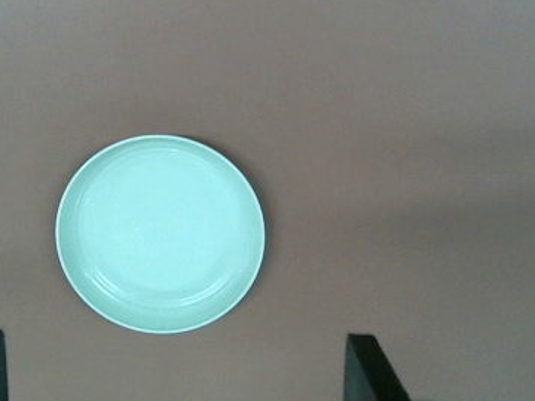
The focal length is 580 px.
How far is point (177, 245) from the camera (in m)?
0.568
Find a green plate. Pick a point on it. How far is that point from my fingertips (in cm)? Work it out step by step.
Where the fingertips would meet: pixel (181, 346), depth ≈ 16.4 cm
Green plate: pixel (161, 232), depth ≈ 56.6 cm
Forward = object depth - fingertip depth = 56.6 - 16.4 = 40.2 cm
Right of the fingertips ≈ -4.6 cm
Down from the fingertips ≈ 3.4 cm
Total distance = √(forward² + right² + down²) = √(40.2² + (-4.6)² + 3.4²) = 40.6 cm
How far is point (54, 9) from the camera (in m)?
0.533
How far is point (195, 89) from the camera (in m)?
0.543
